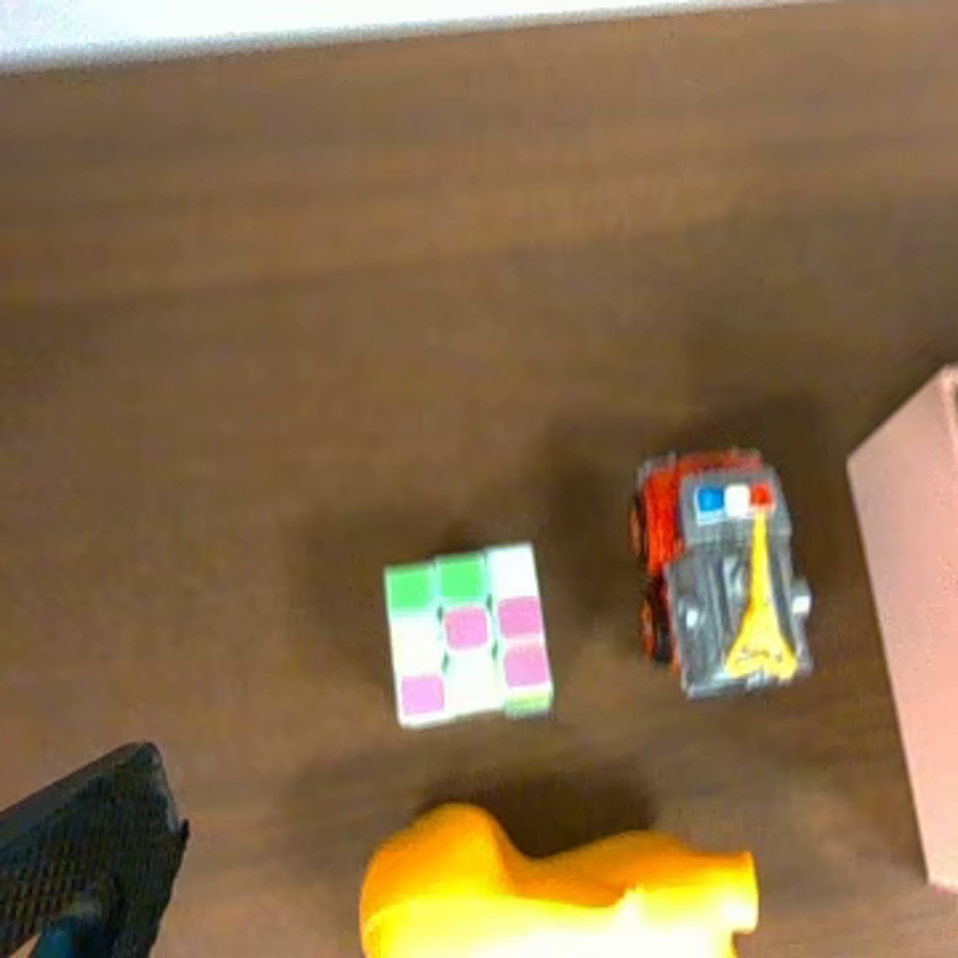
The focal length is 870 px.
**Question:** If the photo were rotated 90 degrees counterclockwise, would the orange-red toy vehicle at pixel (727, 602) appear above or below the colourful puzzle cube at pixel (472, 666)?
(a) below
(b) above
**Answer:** (b) above

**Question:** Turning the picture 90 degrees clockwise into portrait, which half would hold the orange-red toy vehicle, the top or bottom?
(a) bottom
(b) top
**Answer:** (a) bottom

